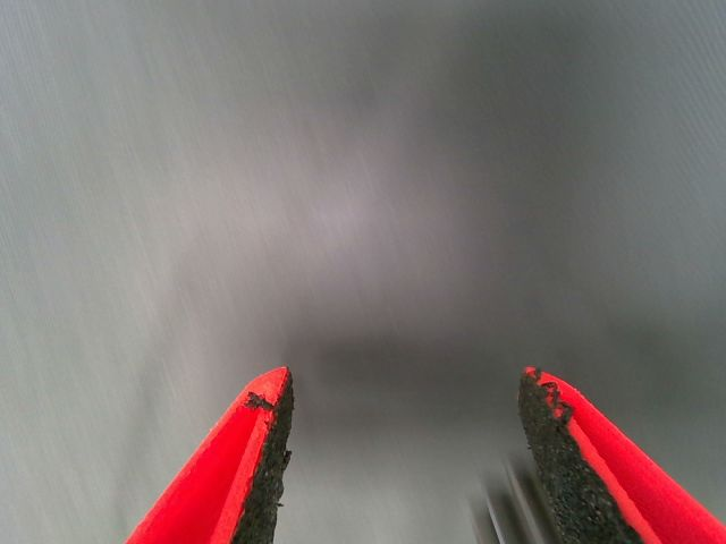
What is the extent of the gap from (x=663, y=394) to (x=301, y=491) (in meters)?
0.11

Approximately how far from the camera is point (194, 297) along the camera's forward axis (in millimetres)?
98

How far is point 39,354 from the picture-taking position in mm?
103

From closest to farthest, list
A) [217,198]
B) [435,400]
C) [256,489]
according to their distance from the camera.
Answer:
1. [256,489]
2. [217,198]
3. [435,400]

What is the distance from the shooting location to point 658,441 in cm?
12.9

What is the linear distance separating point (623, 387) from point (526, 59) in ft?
0.30

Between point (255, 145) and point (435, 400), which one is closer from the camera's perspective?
point (255, 145)

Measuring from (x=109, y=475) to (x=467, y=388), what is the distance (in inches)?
4.06

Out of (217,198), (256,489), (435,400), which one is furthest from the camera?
(435,400)

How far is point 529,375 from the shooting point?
8.9 centimetres

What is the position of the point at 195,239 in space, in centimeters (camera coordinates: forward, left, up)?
(9.2, 3.7, 0.6)

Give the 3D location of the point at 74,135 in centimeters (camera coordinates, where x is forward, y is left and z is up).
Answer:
(8.1, 5.5, 2.4)

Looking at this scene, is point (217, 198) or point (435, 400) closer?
point (217, 198)

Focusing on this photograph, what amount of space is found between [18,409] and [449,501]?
0.404 ft

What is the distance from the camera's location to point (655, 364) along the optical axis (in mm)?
118

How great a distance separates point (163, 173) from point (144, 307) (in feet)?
0.11

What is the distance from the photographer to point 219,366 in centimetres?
10.8

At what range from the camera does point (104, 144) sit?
0.08 m

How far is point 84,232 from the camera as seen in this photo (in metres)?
0.09

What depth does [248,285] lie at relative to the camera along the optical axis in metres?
0.10

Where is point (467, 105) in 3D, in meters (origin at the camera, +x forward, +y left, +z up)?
(0.084, -0.019, 0.031)

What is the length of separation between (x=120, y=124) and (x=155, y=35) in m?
0.02

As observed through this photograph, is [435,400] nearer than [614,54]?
No
